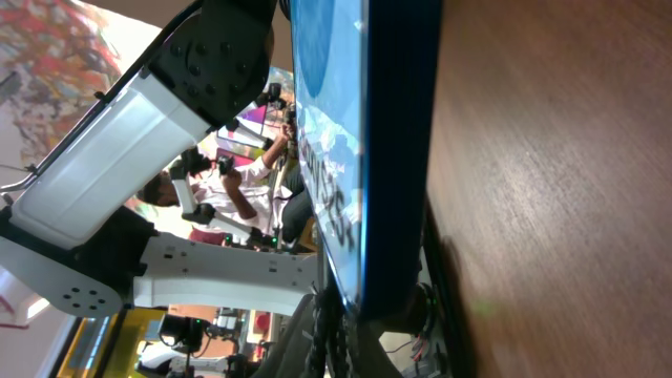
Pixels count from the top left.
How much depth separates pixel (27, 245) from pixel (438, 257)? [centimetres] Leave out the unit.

20

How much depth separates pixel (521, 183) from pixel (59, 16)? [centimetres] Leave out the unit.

185

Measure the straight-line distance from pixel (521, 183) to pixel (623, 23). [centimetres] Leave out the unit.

16

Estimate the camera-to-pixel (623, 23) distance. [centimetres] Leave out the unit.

29

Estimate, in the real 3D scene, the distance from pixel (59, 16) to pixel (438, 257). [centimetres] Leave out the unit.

288

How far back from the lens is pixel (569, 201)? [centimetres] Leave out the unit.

31

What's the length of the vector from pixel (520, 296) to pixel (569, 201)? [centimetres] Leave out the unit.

11

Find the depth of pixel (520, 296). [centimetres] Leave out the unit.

34

